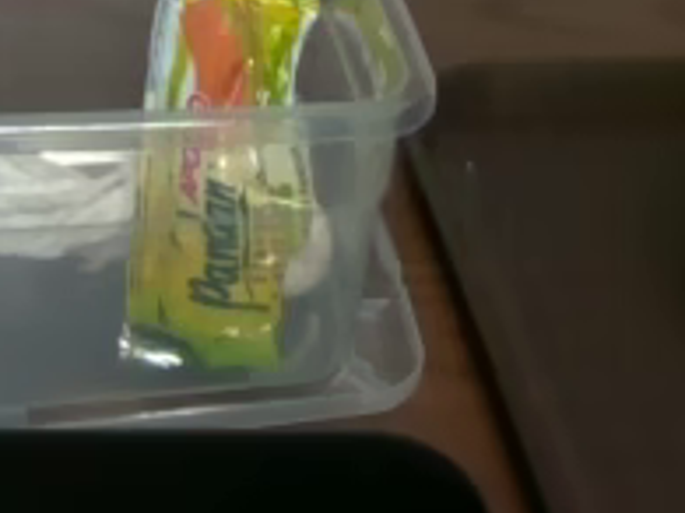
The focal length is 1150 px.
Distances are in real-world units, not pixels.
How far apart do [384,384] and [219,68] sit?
0.345ft

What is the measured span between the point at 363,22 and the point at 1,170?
0.379ft

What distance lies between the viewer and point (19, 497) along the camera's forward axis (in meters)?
0.266

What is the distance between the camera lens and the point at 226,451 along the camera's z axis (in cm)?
26.3

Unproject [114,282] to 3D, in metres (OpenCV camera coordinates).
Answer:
(-0.058, 0.006, 0.294)

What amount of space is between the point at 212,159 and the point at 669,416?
0.154m

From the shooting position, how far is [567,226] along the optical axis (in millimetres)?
397

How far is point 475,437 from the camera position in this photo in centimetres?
32.0

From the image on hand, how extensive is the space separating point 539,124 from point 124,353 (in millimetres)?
206

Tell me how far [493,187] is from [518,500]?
0.453ft

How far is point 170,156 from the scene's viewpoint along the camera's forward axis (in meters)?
0.265

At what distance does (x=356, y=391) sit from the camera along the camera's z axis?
12.88 inches

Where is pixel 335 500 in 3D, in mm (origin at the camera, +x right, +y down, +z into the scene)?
(-2, 55, 269)

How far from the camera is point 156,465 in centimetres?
26.4

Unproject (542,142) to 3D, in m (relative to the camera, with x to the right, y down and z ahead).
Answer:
(0.077, -0.044, 0.435)

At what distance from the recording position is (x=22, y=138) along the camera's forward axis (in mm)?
251

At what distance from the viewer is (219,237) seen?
0.944 ft

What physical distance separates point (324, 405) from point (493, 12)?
0.865ft
